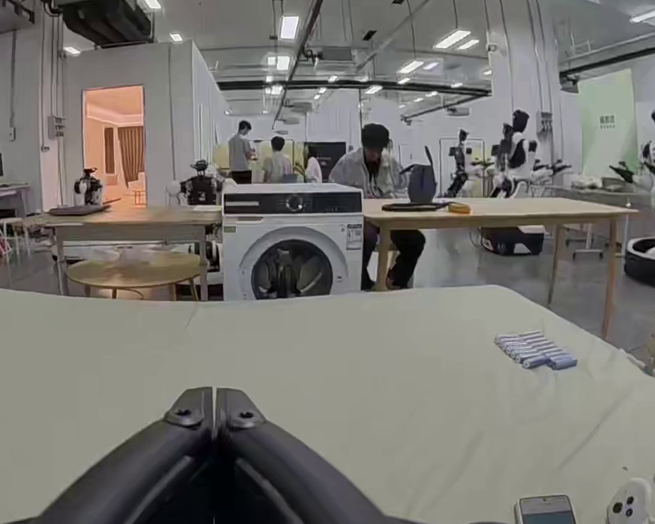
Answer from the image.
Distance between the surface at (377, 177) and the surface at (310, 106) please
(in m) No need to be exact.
6.01 meters
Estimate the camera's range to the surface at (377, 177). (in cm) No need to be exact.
298 centimeters
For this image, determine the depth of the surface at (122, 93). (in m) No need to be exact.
5.86 meters
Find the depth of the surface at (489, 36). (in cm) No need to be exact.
627 centimeters
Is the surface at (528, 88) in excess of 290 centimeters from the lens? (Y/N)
Y
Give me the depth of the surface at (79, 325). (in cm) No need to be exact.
86 centimeters
